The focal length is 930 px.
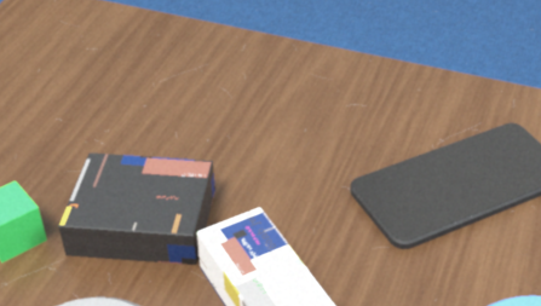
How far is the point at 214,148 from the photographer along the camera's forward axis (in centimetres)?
68.2

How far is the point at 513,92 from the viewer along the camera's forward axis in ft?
2.377

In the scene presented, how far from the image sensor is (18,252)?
605 millimetres

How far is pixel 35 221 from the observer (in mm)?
600
